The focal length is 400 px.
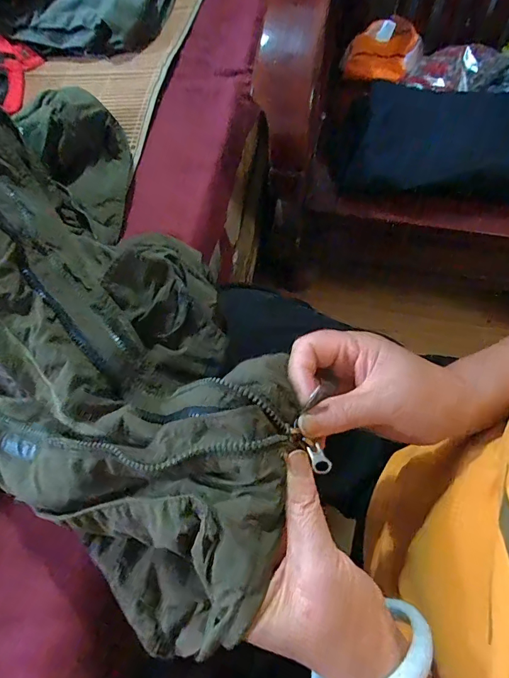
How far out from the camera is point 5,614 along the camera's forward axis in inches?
11.93

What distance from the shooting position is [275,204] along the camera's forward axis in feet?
2.068

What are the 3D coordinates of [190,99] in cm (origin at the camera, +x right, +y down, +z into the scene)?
(-8.8, -33.2, 52.6)

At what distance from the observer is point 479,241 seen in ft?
1.930

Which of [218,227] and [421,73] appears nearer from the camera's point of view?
[218,227]

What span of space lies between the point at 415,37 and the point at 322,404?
0.778 m

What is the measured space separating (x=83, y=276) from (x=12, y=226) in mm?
70

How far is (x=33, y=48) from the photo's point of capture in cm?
56.6

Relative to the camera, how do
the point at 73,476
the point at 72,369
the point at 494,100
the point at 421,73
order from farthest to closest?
the point at 421,73 > the point at 494,100 > the point at 72,369 > the point at 73,476

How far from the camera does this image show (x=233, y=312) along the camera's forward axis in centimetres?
41.5

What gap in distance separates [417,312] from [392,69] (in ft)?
1.590

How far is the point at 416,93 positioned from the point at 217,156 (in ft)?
1.325

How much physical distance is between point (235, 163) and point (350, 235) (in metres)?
0.226

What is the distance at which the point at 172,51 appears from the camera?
522mm

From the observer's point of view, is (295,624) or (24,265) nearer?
(295,624)

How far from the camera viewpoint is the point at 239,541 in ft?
0.738

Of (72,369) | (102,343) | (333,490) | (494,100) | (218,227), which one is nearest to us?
(72,369)

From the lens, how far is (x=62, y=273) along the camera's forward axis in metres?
0.341

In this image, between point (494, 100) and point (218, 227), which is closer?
point (218, 227)

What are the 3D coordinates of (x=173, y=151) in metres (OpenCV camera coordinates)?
(-0.104, -0.243, 0.494)

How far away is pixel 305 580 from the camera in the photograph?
22.1cm

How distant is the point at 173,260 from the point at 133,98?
299mm

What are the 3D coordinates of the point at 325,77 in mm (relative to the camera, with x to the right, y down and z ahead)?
(133, -491, 709)
